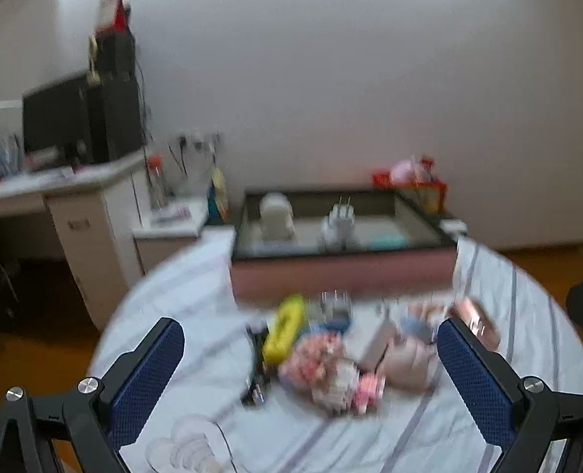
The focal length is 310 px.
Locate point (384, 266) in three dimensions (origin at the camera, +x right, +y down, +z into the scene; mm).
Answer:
(108, 35, 343)

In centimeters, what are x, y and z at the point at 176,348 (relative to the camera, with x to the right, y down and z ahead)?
(-4.2, 4.0, 10.0)

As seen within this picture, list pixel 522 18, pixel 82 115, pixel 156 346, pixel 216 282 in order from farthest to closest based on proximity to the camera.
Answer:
1. pixel 522 18
2. pixel 82 115
3. pixel 216 282
4. pixel 156 346

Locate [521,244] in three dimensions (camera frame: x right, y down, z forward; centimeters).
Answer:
(160.6, 6.3, 170.5)

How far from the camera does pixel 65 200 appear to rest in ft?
3.03

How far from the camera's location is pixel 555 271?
149.7 centimetres

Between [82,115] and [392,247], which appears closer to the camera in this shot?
[392,247]

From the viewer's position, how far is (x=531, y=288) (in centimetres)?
31.9

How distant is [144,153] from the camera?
1.29 meters

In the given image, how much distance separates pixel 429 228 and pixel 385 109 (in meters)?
1.14

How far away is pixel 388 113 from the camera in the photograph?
1356 millimetres

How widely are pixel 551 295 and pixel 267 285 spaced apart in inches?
72.58

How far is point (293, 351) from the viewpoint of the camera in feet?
0.78

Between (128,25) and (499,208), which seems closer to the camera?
(128,25)

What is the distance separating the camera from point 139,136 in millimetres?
1265

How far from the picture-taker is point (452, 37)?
117.3cm

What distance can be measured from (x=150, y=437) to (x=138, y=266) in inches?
46.12

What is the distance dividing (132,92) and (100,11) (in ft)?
1.48

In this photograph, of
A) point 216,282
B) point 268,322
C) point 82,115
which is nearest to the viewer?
point 268,322

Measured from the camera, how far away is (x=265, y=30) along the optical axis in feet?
3.84

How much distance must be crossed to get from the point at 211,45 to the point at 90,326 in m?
1.46

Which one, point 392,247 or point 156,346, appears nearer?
point 156,346

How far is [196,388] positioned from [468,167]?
171.7 centimetres
